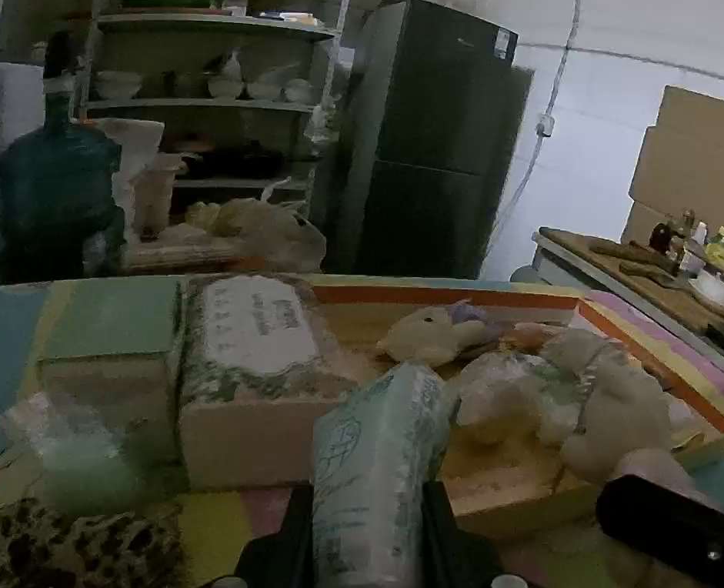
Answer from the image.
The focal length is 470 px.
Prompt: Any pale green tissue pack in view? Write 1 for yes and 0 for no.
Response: 1

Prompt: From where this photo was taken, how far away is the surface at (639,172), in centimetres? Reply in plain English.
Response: Approximately 151 cm.

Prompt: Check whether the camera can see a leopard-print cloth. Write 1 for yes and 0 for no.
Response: 1

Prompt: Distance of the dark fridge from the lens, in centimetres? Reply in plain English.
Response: The dark fridge sits about 196 cm away.

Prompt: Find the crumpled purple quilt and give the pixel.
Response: There isn't a crumpled purple quilt in this view.

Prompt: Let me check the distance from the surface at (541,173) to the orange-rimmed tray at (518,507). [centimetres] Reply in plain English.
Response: Best guess: 209 cm.

